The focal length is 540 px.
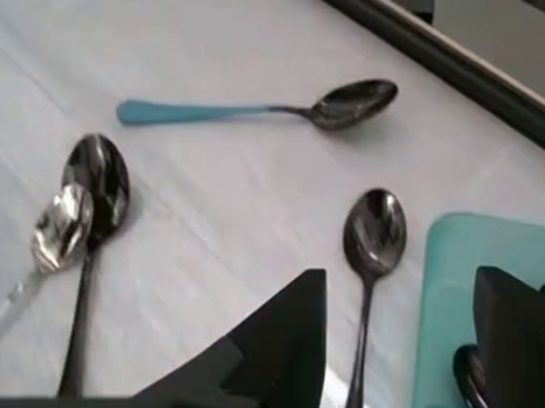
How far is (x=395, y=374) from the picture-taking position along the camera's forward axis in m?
0.281

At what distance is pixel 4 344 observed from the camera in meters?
0.317

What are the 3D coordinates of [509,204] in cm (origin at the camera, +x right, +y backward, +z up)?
(15.5, -33.1, -0.1)

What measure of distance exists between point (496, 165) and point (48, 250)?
0.950 ft

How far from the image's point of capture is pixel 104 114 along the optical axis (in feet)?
1.344

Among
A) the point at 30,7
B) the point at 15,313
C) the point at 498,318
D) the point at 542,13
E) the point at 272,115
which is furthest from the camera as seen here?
the point at 542,13

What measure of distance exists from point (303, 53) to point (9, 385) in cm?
30.1

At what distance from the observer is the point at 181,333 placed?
0.310 meters

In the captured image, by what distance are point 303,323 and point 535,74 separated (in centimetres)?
166.7

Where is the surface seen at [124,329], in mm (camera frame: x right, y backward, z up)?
(-82, -315, -71)

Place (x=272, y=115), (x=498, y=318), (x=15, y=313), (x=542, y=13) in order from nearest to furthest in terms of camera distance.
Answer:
(x=498, y=318) → (x=15, y=313) → (x=272, y=115) → (x=542, y=13)

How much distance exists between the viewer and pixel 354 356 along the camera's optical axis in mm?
290

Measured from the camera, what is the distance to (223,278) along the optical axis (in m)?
0.326

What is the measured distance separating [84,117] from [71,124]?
0.010m

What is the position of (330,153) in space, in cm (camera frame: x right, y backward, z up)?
(4.1, -37.1, 3.5)

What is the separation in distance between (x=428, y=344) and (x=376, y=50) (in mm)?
244

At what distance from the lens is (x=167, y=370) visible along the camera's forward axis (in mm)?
299

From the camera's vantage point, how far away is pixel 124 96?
418mm

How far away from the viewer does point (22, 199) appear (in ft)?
1.218

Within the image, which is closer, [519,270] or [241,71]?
[519,270]

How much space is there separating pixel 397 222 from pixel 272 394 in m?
0.264

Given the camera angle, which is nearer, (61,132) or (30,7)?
(61,132)

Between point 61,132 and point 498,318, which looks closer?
point 498,318
